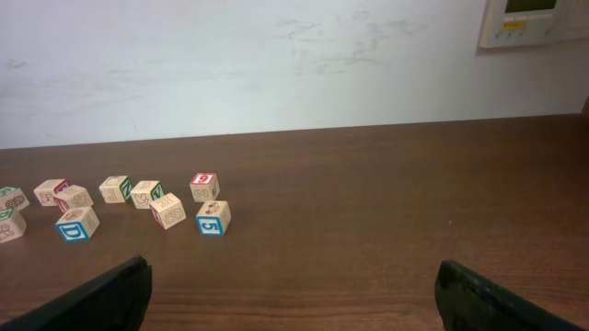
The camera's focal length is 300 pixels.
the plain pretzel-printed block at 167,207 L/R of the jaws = left
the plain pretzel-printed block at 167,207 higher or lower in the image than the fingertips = higher
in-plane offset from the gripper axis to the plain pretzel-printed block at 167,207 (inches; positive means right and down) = (-6.2, 5.2)
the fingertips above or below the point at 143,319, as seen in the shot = above
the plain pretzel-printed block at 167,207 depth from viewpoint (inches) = 14.7
